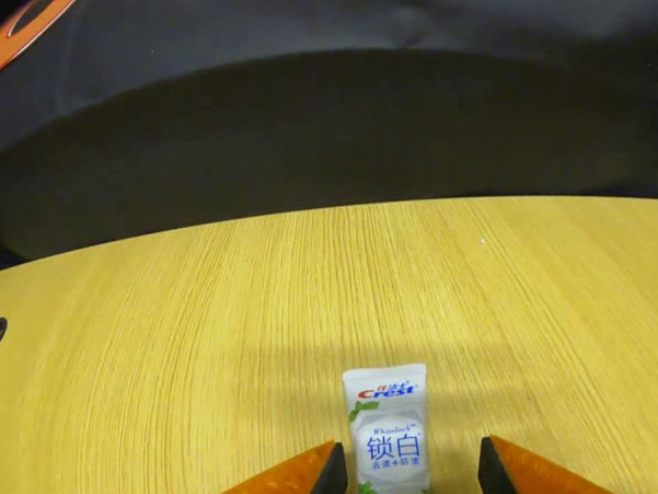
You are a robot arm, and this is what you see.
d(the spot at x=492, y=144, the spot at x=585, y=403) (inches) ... 11
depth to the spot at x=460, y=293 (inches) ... 9
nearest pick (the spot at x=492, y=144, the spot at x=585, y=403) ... spot at x=585, y=403
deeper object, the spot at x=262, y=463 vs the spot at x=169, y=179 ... spot at x=169, y=179
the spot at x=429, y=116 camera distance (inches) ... 12
